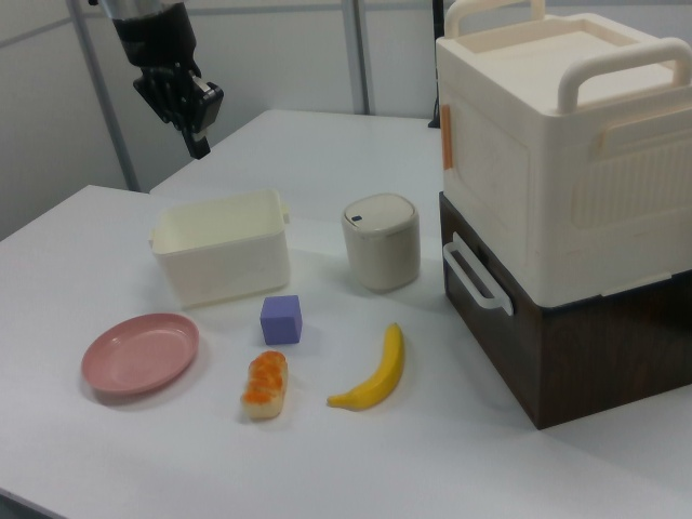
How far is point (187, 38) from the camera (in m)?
0.682
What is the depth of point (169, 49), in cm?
67.0
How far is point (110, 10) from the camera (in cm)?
64.0
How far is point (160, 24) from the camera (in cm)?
65.4
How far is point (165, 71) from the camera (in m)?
0.706
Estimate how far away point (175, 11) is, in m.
0.667
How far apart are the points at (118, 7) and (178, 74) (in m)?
0.088
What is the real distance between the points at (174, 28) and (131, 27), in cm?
4.2
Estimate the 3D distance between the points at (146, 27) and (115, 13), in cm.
3.1
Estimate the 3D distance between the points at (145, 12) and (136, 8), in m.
0.017
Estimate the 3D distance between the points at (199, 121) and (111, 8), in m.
0.142
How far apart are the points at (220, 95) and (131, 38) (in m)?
0.103
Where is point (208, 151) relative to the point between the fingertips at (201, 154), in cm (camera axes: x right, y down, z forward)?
1.0, -0.1, -1.1
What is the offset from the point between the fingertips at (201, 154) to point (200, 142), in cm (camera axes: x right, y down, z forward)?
0.4, -1.0, -2.6
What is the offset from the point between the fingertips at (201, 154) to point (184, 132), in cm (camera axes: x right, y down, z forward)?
-1.4, -2.1, -2.7
